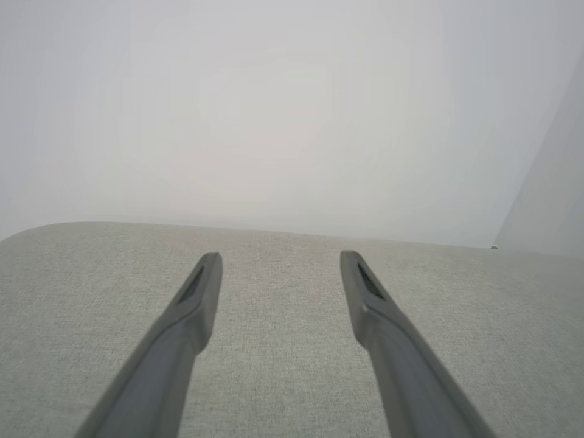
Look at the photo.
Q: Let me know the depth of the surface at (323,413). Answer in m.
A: about 0.218 meters
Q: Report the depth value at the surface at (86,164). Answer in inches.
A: about 21.7 inches
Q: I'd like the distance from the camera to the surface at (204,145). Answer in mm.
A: about 568 millimeters
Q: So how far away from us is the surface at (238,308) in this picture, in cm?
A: about 29.7 centimeters
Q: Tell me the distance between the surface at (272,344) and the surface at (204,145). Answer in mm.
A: about 425 millimeters
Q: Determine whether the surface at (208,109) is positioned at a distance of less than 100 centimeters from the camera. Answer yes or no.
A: yes
